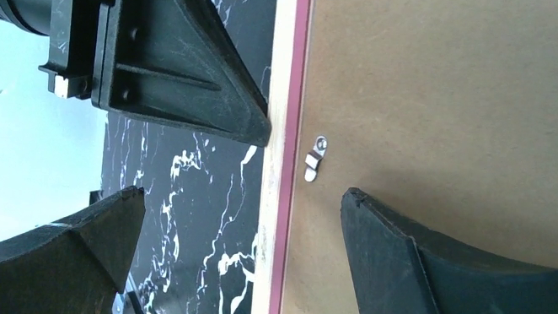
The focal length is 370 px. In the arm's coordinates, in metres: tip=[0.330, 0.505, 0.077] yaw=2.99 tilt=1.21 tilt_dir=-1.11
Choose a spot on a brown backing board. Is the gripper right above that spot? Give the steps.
Brown backing board: at (459, 97)
Going straight down, the gripper lands at: (315, 188)
Offset right in the picture: about 0.066 m
Offset up in the picture: about 0.035 m
Picture right, in the arm's axes = (cos(yaw), sin(yaw)) = (cos(2.99), sin(2.99)) = (-0.989, 0.151)
Picture up, in the arm's axes = (-sin(yaw), cos(yaw)) = (-0.151, -0.989)
Move = offset right * picture right + offset up * picture up = 0.066 * (-0.989, 0.151) + 0.035 * (-0.151, -0.989) = (-0.071, -0.025) m
Target = tip + move = (0.330, 0.505) + (-0.071, -0.025) = (0.259, 0.480) m
Distance to move = sqrt((-0.071)^2 + (-0.025)^2) = 0.075 m
Lined up (within 0.02 m)? 0.075 >= 0.02, so no
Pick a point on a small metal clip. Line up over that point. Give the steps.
Small metal clip: at (313, 158)
Going straight down, the gripper lands at: (315, 188)
Offset right in the picture: about 0.000 m
Offset up in the picture: about 0.014 m
Picture right, in the arm's axes = (cos(yaw), sin(yaw)) = (cos(2.99), sin(2.99)) = (-0.989, 0.151)
Picture up, in the arm's axes = (-sin(yaw), cos(yaw)) = (-0.151, -0.989)
Move = offset right * picture right + offset up * picture up = 0.000 * (-0.989, 0.151) + 0.014 * (-0.151, -0.989) = (-0.002, -0.014) m
Target = tip + move = (0.330, 0.505) + (-0.002, -0.014) = (0.328, 0.491) m
Distance to move = sqrt((-0.002)^2 + (-0.014)^2) = 0.014 m
Lined up to begin with (within 0.02 m)? 0.014 < 0.02, so yes
